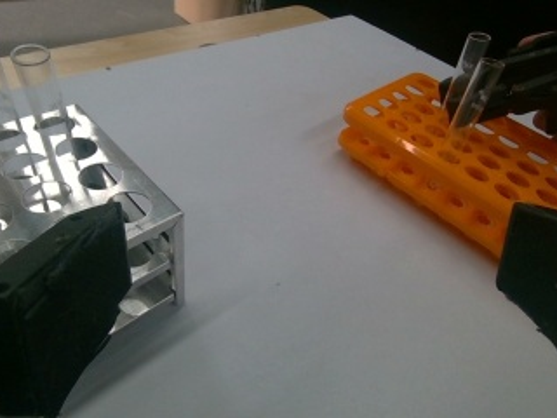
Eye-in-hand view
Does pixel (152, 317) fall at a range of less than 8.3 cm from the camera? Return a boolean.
false
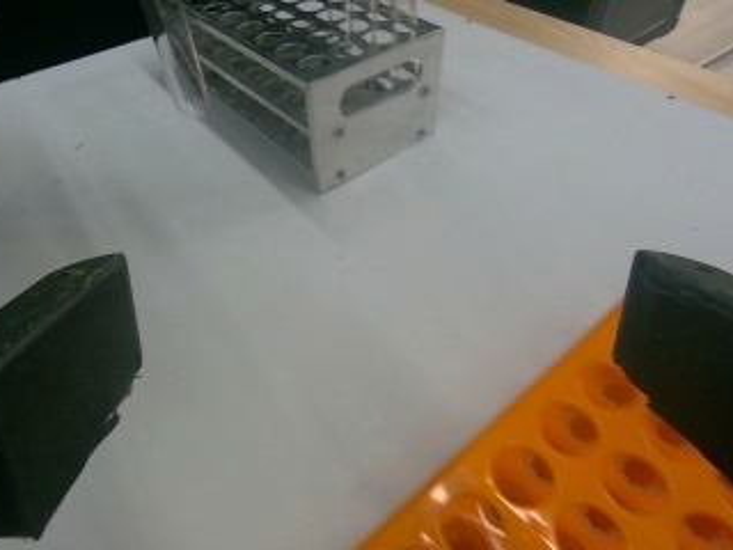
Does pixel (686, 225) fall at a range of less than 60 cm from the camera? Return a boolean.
true
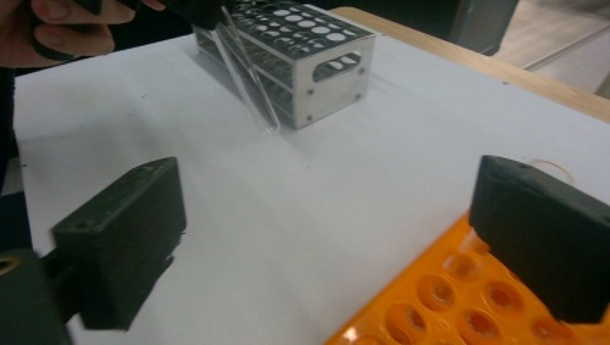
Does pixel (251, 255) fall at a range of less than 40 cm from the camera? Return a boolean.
true
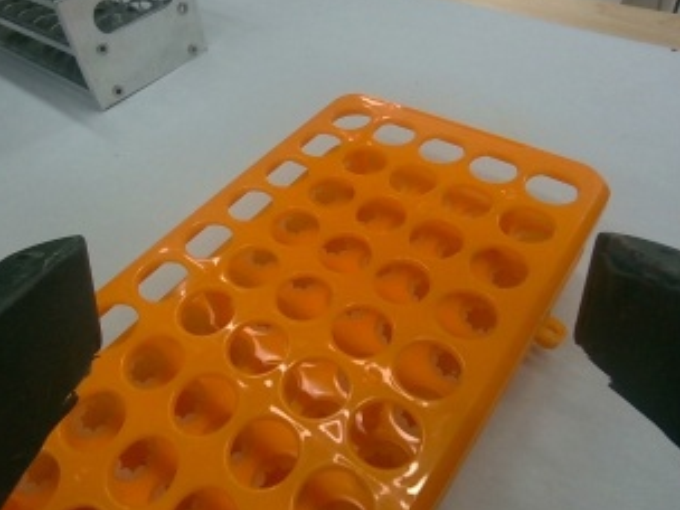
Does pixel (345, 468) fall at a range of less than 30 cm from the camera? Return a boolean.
true
